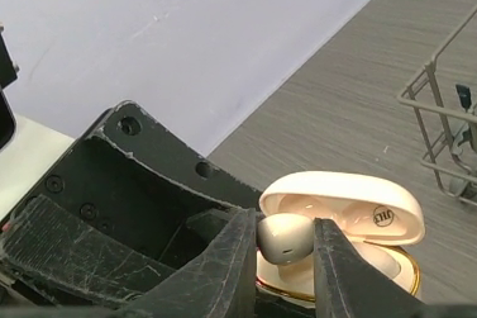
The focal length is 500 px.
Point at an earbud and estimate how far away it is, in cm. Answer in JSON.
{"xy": [289, 235], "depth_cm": 14.5}
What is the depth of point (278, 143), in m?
0.668
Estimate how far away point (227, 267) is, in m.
0.102
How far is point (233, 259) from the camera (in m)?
0.108
